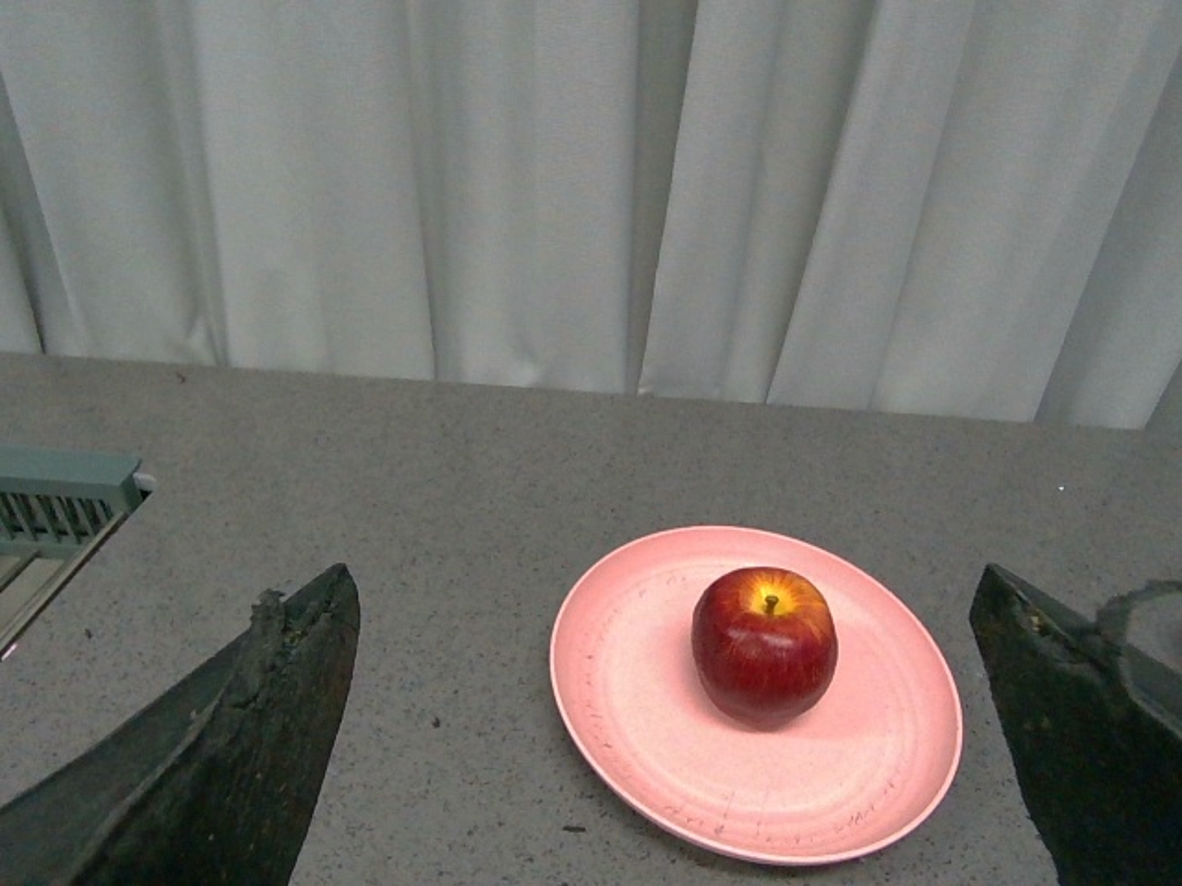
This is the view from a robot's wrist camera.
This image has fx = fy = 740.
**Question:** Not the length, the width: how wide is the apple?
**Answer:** 74 mm

